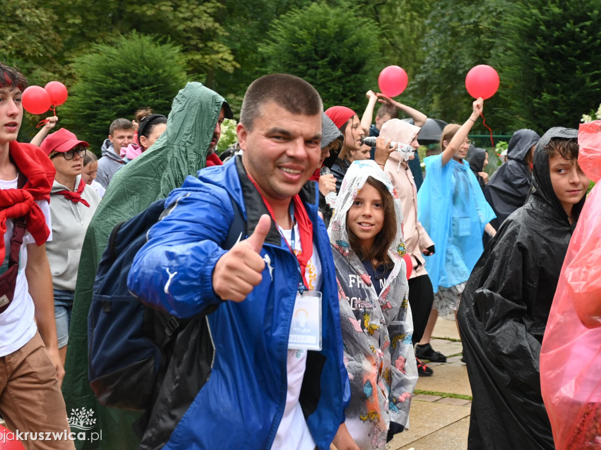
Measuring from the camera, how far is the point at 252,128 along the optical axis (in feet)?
7.73

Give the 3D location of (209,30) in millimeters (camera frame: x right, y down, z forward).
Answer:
(-2985, -6382, 24543)

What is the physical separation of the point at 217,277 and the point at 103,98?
13684mm

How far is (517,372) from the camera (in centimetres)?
334

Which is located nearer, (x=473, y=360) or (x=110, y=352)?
(x=110, y=352)

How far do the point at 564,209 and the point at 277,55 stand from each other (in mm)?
12830

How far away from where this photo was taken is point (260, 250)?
1864mm

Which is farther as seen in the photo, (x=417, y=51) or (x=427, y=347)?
(x=417, y=51)

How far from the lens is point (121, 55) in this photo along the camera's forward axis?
48.9 feet

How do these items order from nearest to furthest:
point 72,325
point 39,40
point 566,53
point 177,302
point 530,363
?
point 177,302, point 530,363, point 72,325, point 566,53, point 39,40

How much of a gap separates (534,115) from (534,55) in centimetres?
127

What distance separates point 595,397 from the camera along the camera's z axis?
2384 mm

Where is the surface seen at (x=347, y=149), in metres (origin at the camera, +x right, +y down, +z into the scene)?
(0.37, -0.58, 5.80)

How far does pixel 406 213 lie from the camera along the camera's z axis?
662cm

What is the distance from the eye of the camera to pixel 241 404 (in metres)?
2.13

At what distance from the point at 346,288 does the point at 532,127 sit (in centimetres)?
1316

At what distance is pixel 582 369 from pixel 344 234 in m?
1.72

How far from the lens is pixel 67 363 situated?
4.03 m

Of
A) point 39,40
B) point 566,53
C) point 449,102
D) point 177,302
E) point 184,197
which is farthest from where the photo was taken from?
point 449,102

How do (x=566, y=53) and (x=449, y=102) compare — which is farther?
(x=449, y=102)

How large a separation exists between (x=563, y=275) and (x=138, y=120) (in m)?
7.54

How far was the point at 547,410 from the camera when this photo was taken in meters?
2.57

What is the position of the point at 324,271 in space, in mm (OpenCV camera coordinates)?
(83, 157, 2530)
